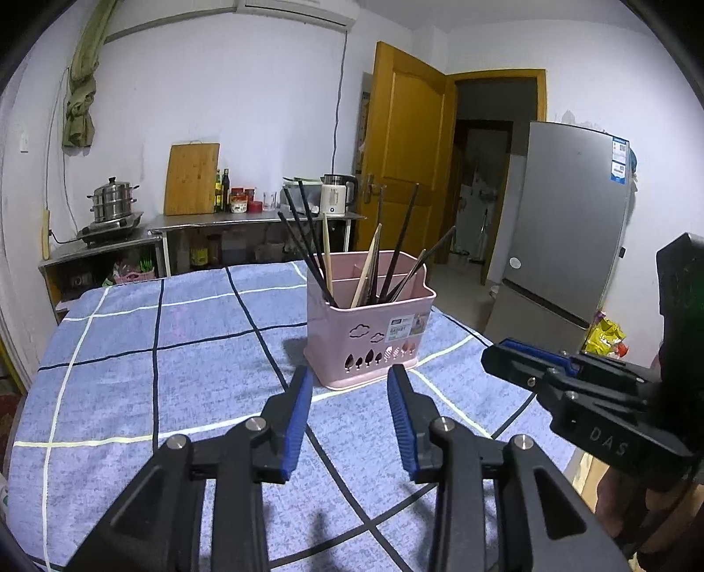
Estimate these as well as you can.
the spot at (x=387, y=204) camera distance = 67.0 in
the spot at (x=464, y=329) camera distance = 18.2 in
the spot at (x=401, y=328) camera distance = 12.8 in
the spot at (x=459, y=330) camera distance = 18.0 in
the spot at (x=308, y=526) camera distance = 6.3 in
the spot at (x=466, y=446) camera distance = 2.6 in
